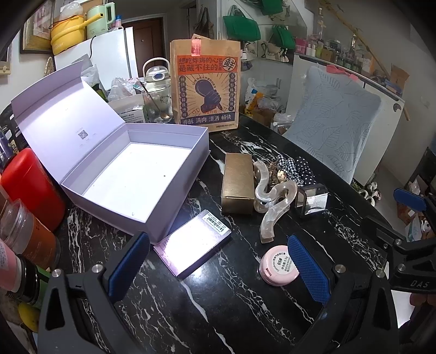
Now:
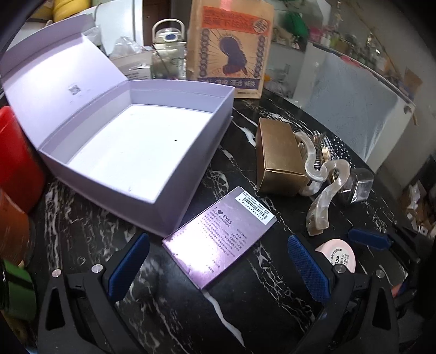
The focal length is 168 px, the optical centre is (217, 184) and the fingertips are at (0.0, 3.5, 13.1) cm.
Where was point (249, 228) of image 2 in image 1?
[209, 238]
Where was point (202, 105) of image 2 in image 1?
[183, 142]
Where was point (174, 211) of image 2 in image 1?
[161, 227]
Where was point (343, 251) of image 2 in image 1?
[287, 255]
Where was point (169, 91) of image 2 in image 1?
[158, 132]
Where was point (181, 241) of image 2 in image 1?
[165, 246]
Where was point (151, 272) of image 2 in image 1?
[147, 268]
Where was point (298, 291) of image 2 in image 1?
[251, 284]
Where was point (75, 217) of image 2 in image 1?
[93, 234]
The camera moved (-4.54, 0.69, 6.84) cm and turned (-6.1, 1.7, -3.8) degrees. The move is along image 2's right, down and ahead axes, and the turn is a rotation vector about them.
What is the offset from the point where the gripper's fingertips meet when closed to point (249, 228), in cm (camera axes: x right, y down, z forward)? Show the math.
Same point in image 1: (209, 238)
Lens distortion: small
Without the rotation = (209, 238) rotated by (6.1, -1.7, 3.8) degrees = (201, 218)
Parallax in x = 201 - 249 = -48 px
Pixels from centre = 201 - 217 = -16 px
Depth = (focal length × move right - pixels from centre × move ahead) / parallax = (168 × (-4.54) - (-16) × 6.84) / (-48) = (-762.72 - (-109.44)) / (-48) = -653.28 / (-48) = 13.6 cm
Right of the camera ≈ 2.7 cm
Down from the camera ≈ 3.7 cm
From the fingertips = (right, down, depth) - fingertips = (2.7, 3.7, 13.6) - (0.0, 3.5, 13.1) = (2.7, 0.2, 0.5) cm
Between the fingers? maybe
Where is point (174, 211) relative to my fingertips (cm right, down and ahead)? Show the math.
Same point in image 1: (161, 227)
Lens distortion: too large to triangulate
Depth by eye ≈ 13.0 cm
Right of the camera = (x - centre x) × depth / focal length = (174 - 217) × 13.0 / 168 = -3.3 cm
Down from the camera = (y - centre y) × depth / focal length = (211 - 184) × 13.0 / 168 = 2.1 cm
From the fingertips = (right, down, depth) - fingertips = (-3.3, 2.1, 13.0) - (0.0, 3.5, 13.1) = (-3.3, -1.4, -0.1) cm
Between the fingers? maybe
